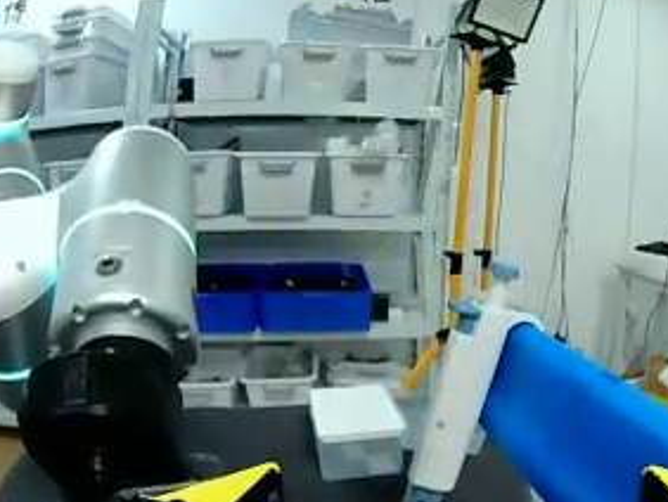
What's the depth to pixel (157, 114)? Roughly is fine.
About 175 centimeters.
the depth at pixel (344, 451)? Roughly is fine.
It's roughly 54 centimeters from the lens.
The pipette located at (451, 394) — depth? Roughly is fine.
I'd say 27 centimeters.
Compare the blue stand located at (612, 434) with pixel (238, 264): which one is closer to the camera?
The blue stand located at (612, 434) is in front.
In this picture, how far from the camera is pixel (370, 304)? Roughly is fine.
I'd estimate 183 centimeters.
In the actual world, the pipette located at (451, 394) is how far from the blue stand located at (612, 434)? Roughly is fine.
Around 11 centimeters.
